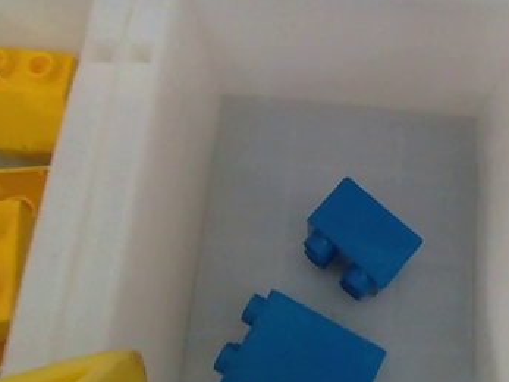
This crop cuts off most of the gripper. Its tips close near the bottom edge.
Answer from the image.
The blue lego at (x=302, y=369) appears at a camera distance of 0.164 m.
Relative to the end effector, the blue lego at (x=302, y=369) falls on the left.
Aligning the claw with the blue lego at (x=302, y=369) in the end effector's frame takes 0.011 m left and 0.052 m down.
